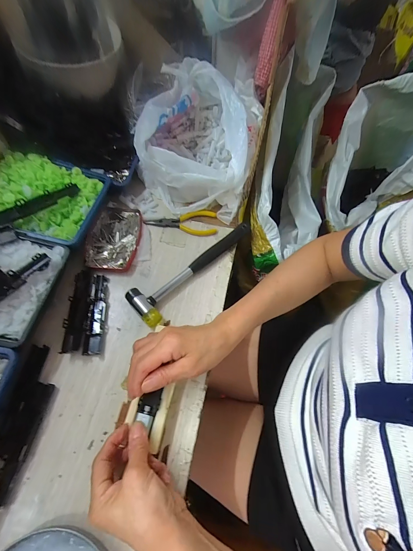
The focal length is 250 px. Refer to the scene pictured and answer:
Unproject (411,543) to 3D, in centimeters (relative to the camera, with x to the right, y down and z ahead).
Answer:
(12.0, 15.7, 14.7)

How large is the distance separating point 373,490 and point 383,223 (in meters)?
0.24

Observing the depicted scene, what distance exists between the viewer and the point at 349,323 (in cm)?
25.9

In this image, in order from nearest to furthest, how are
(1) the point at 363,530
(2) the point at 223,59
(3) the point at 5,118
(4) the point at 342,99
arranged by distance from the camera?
(1) the point at 363,530 → (3) the point at 5,118 → (2) the point at 223,59 → (4) the point at 342,99

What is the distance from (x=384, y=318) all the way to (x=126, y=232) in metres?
0.37

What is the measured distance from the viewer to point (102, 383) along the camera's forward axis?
32.2 cm

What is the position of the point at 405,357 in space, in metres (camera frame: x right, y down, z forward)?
(0.160, 0.066, 0.201)

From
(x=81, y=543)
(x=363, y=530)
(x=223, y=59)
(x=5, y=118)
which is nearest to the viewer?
(x=363, y=530)

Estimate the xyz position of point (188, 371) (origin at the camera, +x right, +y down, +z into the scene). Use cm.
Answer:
(-1.8, 9.9, 25.8)

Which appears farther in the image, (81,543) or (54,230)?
(54,230)

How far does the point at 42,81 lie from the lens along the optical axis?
14.99 inches

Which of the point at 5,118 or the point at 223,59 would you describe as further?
the point at 223,59

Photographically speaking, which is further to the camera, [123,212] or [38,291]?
[123,212]

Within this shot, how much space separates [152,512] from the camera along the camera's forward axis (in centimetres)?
20.6

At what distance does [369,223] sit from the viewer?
0.29m

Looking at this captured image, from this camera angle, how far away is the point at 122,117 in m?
0.48

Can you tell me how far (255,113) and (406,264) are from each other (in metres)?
0.40

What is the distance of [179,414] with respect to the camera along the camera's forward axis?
307 millimetres

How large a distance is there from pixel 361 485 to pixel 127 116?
61.2 cm

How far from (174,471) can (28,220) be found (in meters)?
0.38

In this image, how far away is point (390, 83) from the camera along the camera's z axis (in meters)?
0.52

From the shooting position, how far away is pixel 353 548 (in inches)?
7.08
